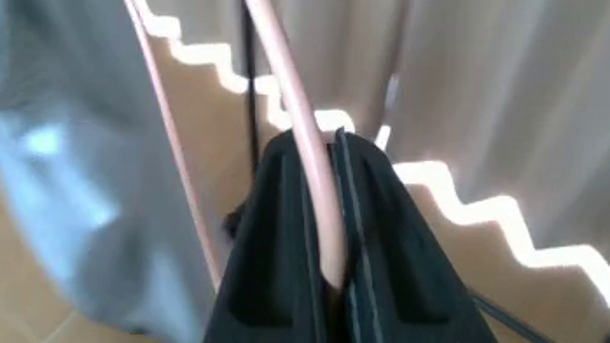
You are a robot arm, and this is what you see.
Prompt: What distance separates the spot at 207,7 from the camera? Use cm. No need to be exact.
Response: 118 centimetres

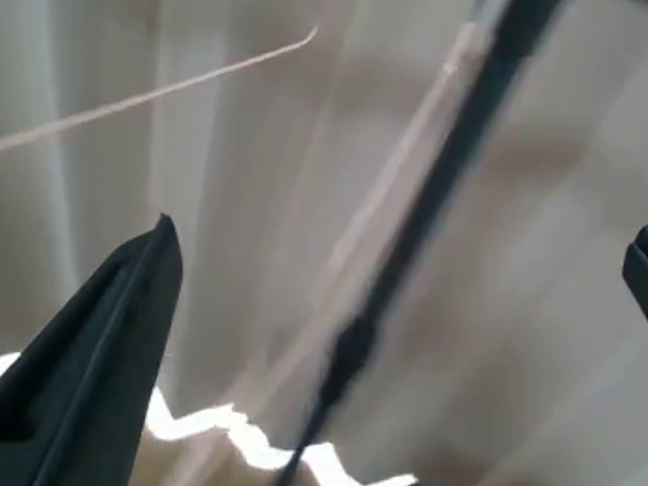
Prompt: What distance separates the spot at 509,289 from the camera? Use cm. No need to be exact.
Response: 81 centimetres

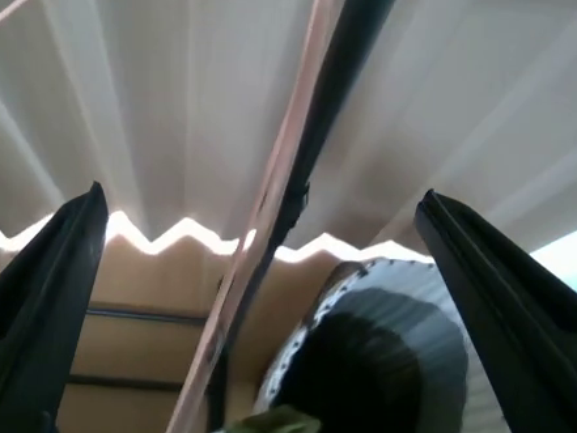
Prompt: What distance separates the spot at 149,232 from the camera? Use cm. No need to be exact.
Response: 102 centimetres

